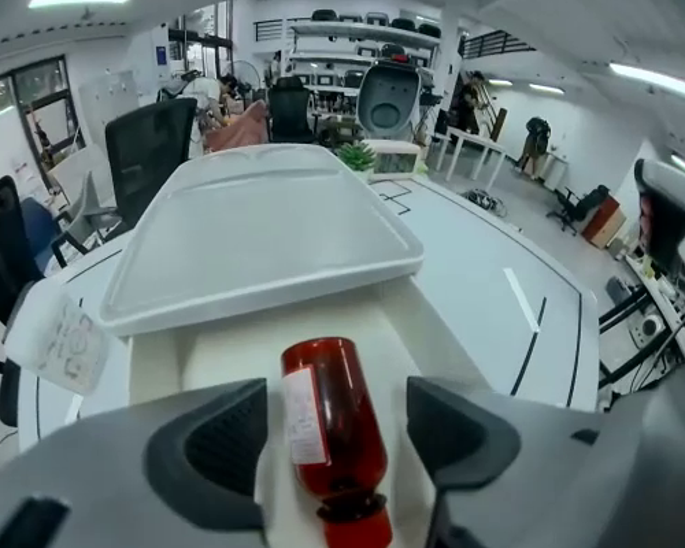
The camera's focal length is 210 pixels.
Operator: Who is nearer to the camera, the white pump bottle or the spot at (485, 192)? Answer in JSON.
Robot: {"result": null}
Operator: From where this photo was taken, how far away is the spot at (273, 130), in cm? Answer in JSON.
Robot: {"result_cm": 216.7}
Operator: What's the depth of the spot at (380, 100) in this frame, in cm? Answer in JSON.
Robot: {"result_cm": 96.3}
